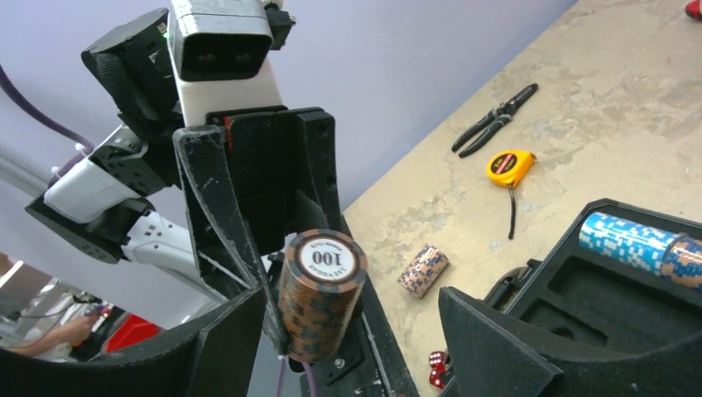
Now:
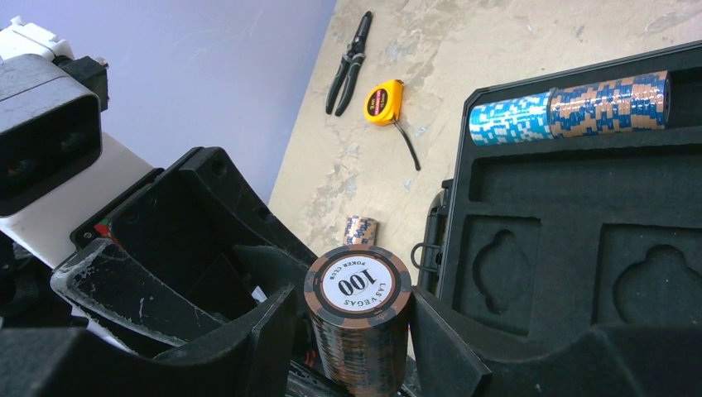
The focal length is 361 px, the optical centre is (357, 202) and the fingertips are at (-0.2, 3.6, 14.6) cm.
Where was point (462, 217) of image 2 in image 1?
[532, 298]
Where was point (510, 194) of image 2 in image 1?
[588, 303]
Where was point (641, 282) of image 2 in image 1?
out of view
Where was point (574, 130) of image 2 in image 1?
[685, 279]
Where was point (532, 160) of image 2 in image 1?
[627, 285]
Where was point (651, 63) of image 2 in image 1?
out of view
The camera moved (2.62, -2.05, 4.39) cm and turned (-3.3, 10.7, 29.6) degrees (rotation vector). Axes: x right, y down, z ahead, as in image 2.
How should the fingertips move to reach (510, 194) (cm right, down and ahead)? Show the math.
Same point in image 1: (588, 303)
Lens distortion: small
Without the rotation = (588, 303) rotated by (3.3, -10.7, -29.6) degrees = (516, 175)
Shift in y = 175 - 194 = -19 px
Pixels from centre = 175 - 202 = -27 px
Depth = (focal length × move down - pixels from centre × move ahead) / shift = (361 × (-2.05) - (-27) × 4.39) / (-19) = (-740.05 - (-118.53)) / (-19) = -621.52 / (-19) = 32.7 cm
Right of the camera = (x - centre x) × depth / focal length = (510 - 357) × 32.7 / 361 = 13.9 cm
Down from the camera = (y - centre y) × depth / focal length = (194 - 202) × 32.7 / 361 = -0.7 cm
Offset = (right, down, depth) - fingertips = (13.9, -0.7, 32.7) - (-0.2, 3.6, 14.6) = (14.1, -4.3, 18.1) cm
If I closed now, would that point be between the fingertips? no
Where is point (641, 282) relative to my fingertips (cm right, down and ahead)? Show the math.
Same point in image 1: out of view, so can't triangulate
Depth by eye ≈ 23.8 cm
Right of the camera ≈ 19.0 cm
Down from the camera ≈ 5.3 cm
Offset = (right, down, depth) - fingertips = (19.0, 5.3, 23.8) - (-0.2, 3.6, 14.6) = (19.2, 1.7, 9.2) cm
If I closed now, would that point be between the fingertips? no
